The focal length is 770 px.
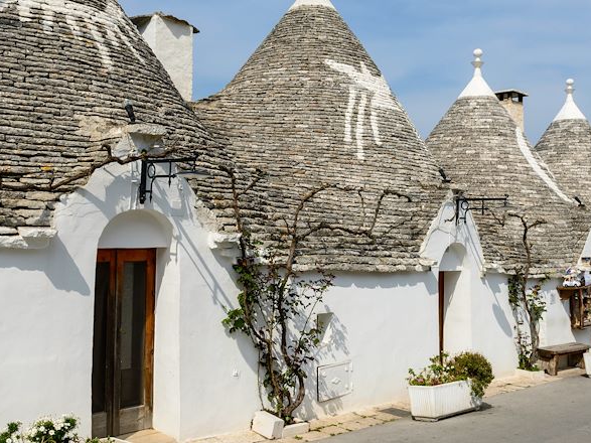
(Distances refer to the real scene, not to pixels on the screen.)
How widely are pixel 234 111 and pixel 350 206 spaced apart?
11.9ft

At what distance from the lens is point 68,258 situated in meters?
8.36

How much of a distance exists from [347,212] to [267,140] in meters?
2.37

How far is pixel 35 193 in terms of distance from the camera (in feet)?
27.3

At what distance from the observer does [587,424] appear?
10.5 meters

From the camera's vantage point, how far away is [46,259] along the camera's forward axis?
8184mm

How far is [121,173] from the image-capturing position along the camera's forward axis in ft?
29.1

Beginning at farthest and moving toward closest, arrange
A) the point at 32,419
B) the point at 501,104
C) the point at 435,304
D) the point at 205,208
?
1. the point at 501,104
2. the point at 435,304
3. the point at 205,208
4. the point at 32,419

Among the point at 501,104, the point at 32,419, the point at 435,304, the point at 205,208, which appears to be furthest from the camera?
the point at 501,104

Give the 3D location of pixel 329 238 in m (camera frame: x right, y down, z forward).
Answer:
(0.53, 0.25, 11.76)

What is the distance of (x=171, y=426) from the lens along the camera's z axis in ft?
30.8

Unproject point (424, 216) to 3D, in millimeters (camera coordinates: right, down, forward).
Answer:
(2246, -79, 13316)

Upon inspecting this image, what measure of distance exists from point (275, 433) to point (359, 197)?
16.1 feet

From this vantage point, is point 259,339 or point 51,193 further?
point 259,339

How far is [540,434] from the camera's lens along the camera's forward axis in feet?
32.6

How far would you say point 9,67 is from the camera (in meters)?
9.62

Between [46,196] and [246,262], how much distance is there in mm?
2722

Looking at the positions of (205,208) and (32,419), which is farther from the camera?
(205,208)

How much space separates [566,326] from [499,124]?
5.53 m

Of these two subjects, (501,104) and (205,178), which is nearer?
(205,178)

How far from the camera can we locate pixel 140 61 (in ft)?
36.9

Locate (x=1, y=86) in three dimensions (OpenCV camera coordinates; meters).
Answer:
(-3.46, -1.60, 9.34)

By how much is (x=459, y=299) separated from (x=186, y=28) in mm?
7704
